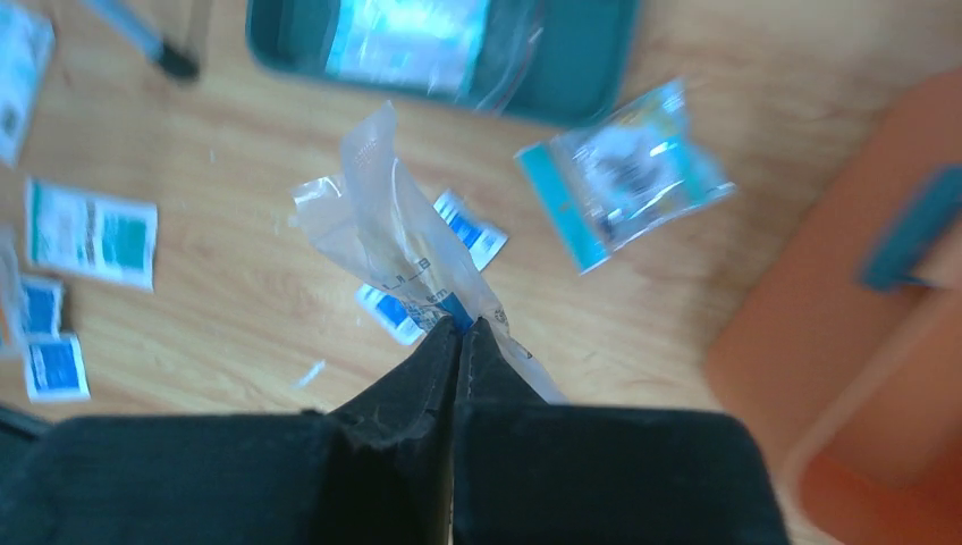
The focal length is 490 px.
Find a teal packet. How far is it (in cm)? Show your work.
Position in the image: (619, 175)
Endpoints: (548, 213), (690, 142)
Size in pixels = √((690 - 548)² + (213 - 142)²) = 159 px
True size ≈ 8.5 cm
Distance = focal length × true size / size in pixels = 490 × 8.5 / 159 = 26.2 cm
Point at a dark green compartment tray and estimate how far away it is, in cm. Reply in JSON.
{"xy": [566, 95], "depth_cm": 28.2}
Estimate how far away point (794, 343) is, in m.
0.220
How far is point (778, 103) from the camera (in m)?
0.269
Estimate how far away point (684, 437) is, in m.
0.033
